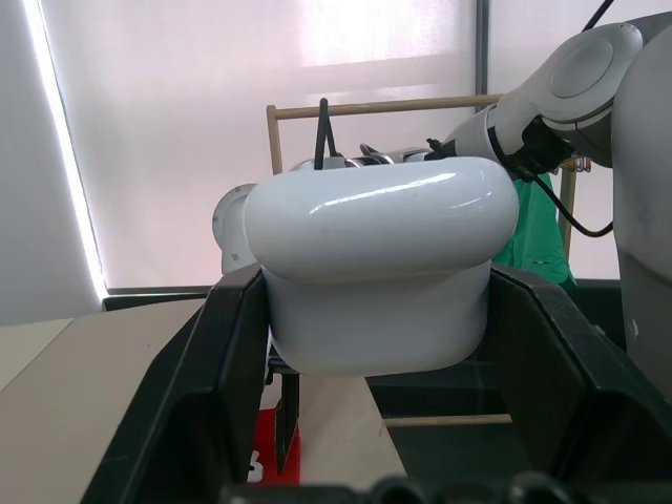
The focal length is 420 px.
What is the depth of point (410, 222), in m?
0.074
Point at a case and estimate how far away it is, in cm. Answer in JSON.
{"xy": [377, 263], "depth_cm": 7.7}
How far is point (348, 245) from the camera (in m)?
0.075
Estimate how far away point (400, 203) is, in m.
0.075
